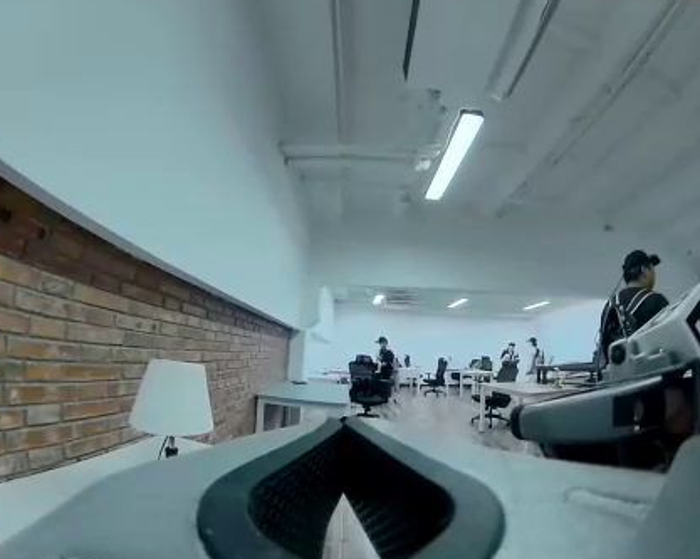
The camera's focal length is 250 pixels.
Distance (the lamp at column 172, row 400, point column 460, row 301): 5.40 m.
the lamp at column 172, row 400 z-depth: 0.48 m.
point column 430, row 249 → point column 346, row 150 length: 2.07 m.
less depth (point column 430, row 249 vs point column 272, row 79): Point column 272, row 79.
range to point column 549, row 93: 1.68 m.
